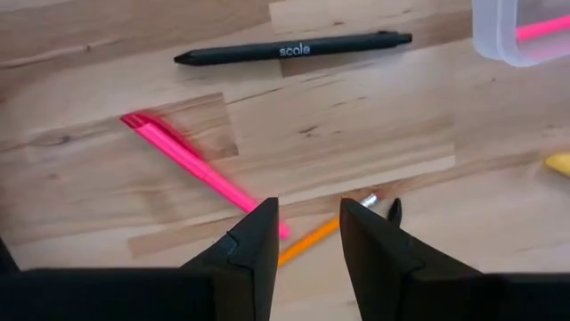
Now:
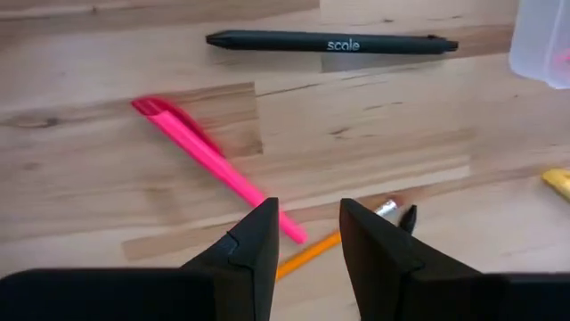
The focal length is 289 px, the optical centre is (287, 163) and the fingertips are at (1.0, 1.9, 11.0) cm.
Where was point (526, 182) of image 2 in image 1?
[527, 169]
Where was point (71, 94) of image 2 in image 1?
[77, 115]
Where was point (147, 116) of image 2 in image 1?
[134, 129]
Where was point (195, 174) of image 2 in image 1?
[181, 176]
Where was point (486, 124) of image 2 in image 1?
[464, 111]
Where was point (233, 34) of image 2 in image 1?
[197, 53]
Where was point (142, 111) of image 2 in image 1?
[130, 124]
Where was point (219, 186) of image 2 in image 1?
[203, 186]
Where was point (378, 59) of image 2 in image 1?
[335, 59]
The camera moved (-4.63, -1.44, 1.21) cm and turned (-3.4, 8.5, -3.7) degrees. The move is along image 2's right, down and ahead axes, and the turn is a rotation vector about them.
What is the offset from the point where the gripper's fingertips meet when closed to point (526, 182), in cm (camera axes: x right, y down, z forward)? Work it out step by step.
In image 1: (527, 169)
Lens distortion: small
With the camera's turn undone = (527, 169) rotated by (3.4, -8.5, 3.7) degrees = (462, 165)
Parallax in x = 462 - 526 = -64 px
Pixels from centre = 462 - 287 = 175 px
Depth = (focal length * move right - pixels from centre * move ahead) / parallax = (289 * (-4.63) - 175 * 1.21) / (-64) = (-1338.07 - 211.75) / (-64) = -1549.82 / (-64) = 24.2 cm
Right of the camera ~ 20.4 cm
Down from the camera ~ 1.6 cm
From the fingertips = (right, down, depth) - fingertips = (20.4, 1.6, 24.2) - (1.0, 1.9, 11.0) = (19.4, -0.3, 13.2) cm
Between the fingers? no
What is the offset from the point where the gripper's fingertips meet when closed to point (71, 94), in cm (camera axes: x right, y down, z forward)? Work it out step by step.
In image 1: (77, 115)
Lens distortion: small
With the camera's turn undone = (77, 115) rotated by (3.4, -8.5, 3.7) degrees = (4, 72)
Parallax in x = 4 - 71 = -67 px
Pixels from centre = 4 - 287 = -283 px
Depth = (focal length * move right - pixels from centre * move ahead) / parallax = (289 * (-4.63) - (-283) * 1.21) / (-67) = (-1338.07 - (-342.43)) / (-67) = -995.64 / (-67) = 14.9 cm
Right of the camera ~ -11.3 cm
Down from the camera ~ -3.6 cm
From the fingertips = (right, down, depth) - fingertips = (-11.3, -3.6, 14.9) - (1.0, 1.9, 11.0) = (-12.3, -5.5, 3.9) cm
Between the fingers? no
